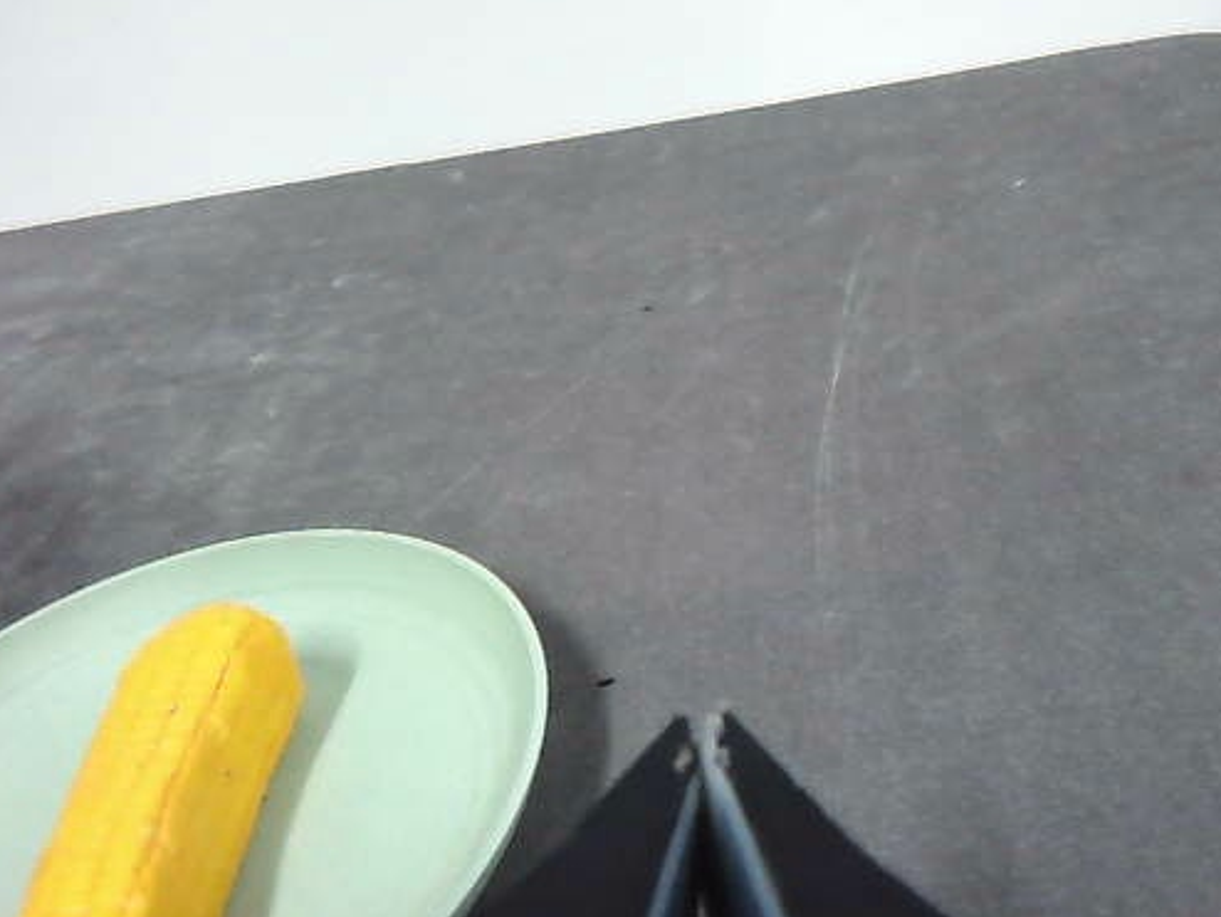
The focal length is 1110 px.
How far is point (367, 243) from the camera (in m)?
0.64
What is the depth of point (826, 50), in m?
0.70
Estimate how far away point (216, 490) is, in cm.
43.6
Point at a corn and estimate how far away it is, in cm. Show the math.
Pixel: (154, 804)
Edges: (62, 809), (237, 876)
Size in the image = sqrt((237 - 62)^2 + (876 - 809)^2) = 187 px
True size: about 4.1 cm
Depth = focal length * true size / size in the image = 1110 * 4.1 / 187 = 24.3 cm
